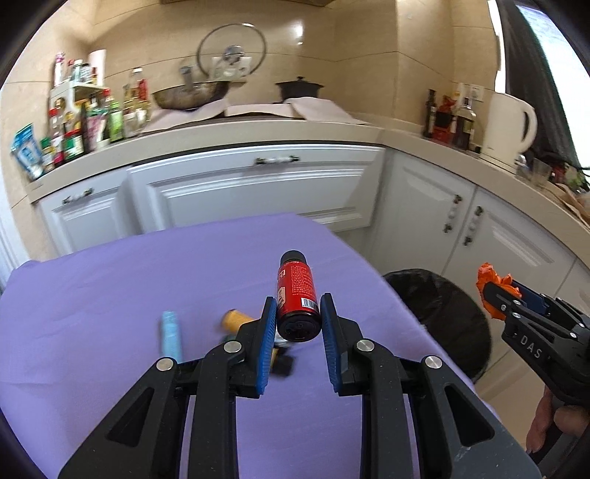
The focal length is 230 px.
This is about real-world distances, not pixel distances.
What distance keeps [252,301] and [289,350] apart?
8.3 cm

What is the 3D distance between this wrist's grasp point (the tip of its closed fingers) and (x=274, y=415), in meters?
0.11

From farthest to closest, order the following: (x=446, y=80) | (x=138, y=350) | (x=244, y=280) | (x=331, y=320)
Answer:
(x=446, y=80) > (x=244, y=280) > (x=138, y=350) > (x=331, y=320)

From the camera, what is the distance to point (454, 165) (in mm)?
464

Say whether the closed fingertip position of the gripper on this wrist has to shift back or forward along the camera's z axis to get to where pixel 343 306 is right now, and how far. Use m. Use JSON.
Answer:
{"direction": "forward", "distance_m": 0.123}

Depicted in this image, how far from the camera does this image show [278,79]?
906 mm

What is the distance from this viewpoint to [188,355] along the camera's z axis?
0.618ft

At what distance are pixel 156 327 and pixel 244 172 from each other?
443 mm

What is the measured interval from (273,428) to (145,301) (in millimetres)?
214

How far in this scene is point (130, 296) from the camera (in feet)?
0.77

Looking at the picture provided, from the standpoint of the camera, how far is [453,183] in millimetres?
497

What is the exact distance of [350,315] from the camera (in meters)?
0.24

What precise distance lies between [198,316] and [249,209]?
1.381 ft

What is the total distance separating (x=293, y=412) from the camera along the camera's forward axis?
152 mm

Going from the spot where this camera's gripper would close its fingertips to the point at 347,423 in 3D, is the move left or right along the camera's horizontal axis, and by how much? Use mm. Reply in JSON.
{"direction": "right", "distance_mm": 41}

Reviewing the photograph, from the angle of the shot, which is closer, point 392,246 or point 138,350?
point 138,350

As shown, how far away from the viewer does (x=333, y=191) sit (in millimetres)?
690

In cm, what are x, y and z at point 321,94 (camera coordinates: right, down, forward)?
(12.8, -83.4, 102.2)

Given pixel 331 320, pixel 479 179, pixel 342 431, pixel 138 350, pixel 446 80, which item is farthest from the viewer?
pixel 446 80

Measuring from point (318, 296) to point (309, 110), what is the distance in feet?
2.05

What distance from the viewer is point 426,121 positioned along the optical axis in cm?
76.1

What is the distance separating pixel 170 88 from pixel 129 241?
1.776 feet

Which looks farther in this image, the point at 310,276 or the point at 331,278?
the point at 331,278

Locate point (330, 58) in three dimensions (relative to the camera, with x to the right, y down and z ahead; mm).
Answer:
(177, -1034, 900)

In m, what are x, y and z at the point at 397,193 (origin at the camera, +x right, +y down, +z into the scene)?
(0.343, -0.185, 0.712)

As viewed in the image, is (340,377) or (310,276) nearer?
(340,377)

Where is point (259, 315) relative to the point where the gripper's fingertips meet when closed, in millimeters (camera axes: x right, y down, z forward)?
(-42, 40, 109)
